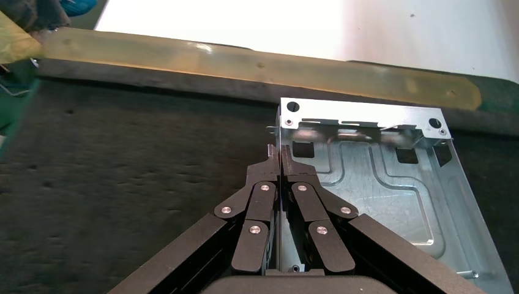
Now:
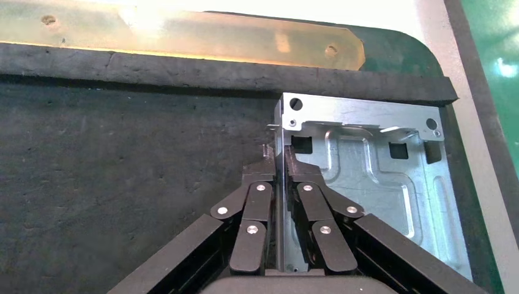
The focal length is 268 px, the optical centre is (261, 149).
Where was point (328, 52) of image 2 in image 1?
[449, 95]
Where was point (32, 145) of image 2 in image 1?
[256, 142]
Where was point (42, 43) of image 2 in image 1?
[258, 78]
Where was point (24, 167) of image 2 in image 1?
[252, 155]
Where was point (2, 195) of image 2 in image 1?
[241, 171]
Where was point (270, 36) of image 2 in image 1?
[404, 81]
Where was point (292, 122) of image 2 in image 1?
moved
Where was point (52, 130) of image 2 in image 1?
[266, 134]
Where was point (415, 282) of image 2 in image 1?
on the gripper
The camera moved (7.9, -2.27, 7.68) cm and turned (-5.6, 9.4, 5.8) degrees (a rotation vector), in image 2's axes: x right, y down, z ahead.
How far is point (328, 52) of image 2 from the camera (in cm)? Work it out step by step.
Match in image 1: (449, 95)
Lens distortion: small
Corrected for the turn = (449, 95) rotated by (5.6, -9.4, -5.8) degrees = (387, 58)
Parallax in x = 387 − 328 = 59 px
Pixels from centre = 387 − 261 = 126 px
Depth = (focal length × move right − pixels from centre × move ahead) / parallax = (268 × 7.9 − 126 × 7.68) / 59 = (2117.2 − 967.68) / 59 = 1149.52 / 59 = 19.5 cm
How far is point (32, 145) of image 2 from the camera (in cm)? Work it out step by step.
Match in image 1: (256, 142)
Lens distortion: small
Corrected for the turn = (256, 142) rotated by (5.6, -9.4, -5.8) degrees = (209, 118)
Parallax in x = 209 − 32 = 177 px
Pixels from centre = 209 − 261 = -52 px
Depth = (focal length × move right − pixels from centre × move ahead) / parallax = (268 × 7.9 − (-52) × 7.68) / 177 = (2117.2 − (-399.36)) / 177 = 2516.56 / 177 = 14.2 cm
